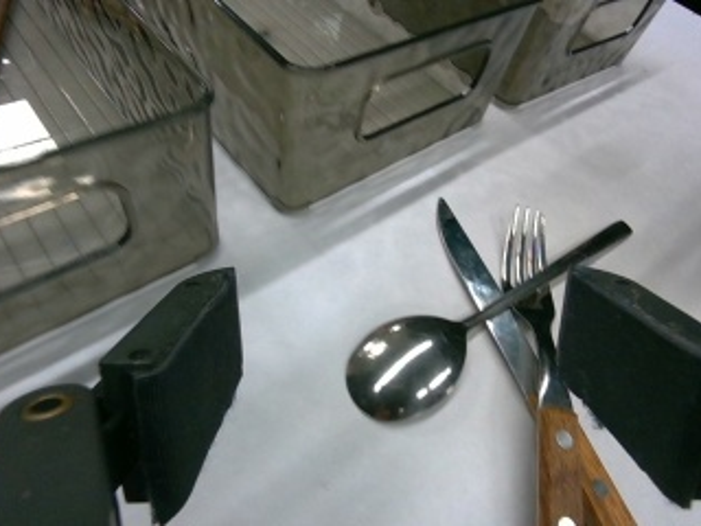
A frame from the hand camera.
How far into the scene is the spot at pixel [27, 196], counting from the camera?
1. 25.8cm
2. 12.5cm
2

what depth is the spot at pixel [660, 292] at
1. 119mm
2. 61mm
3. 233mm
3

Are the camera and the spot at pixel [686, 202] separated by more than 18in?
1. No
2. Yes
1

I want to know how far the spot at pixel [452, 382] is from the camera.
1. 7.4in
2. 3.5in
1

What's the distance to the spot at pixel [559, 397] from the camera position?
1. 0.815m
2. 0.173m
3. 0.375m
2

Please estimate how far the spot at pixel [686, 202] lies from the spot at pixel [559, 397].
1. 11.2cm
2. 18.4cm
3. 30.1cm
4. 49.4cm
2

